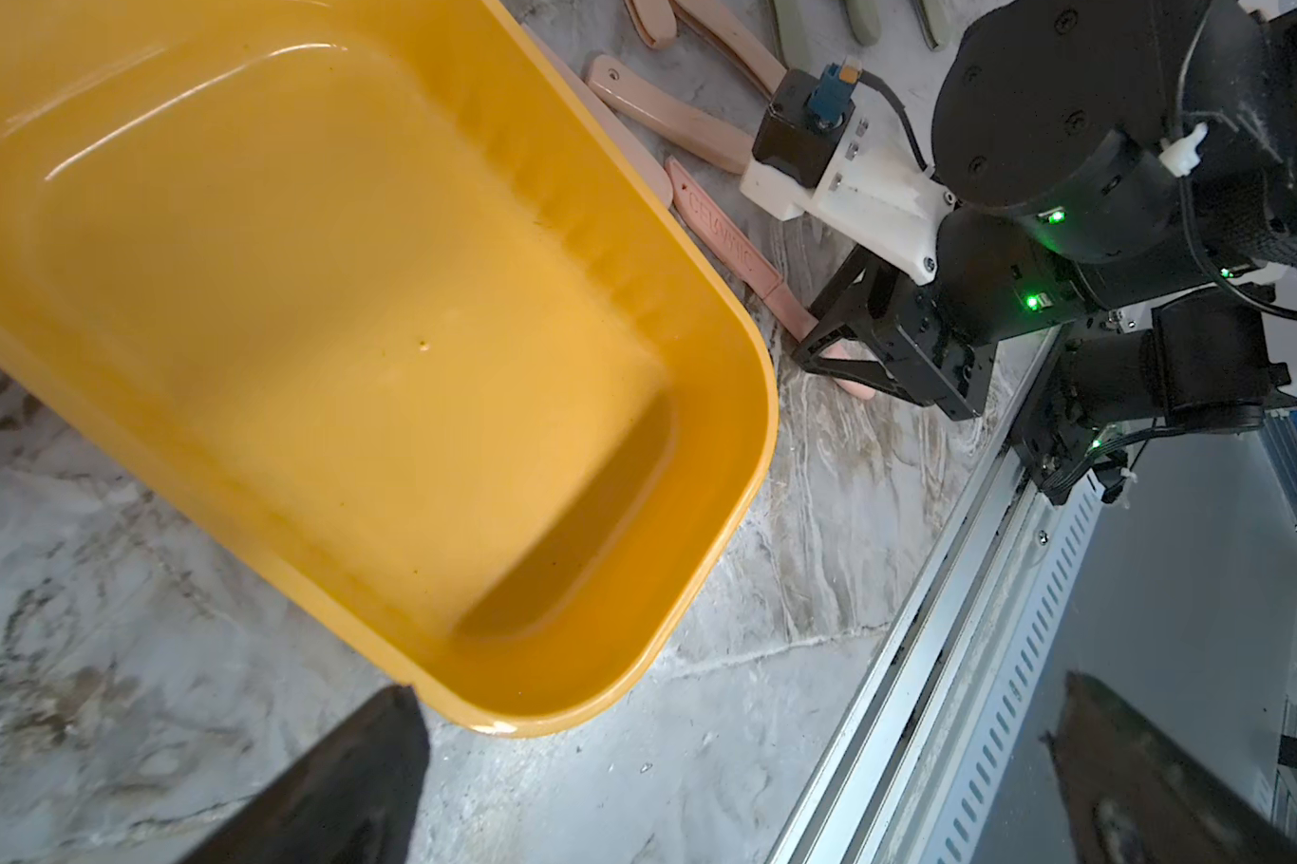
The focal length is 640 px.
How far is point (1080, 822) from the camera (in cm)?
8.6
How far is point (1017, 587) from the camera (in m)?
0.440
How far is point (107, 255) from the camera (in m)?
0.196
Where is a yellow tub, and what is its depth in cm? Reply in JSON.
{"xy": [221, 159], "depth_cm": 21.6}
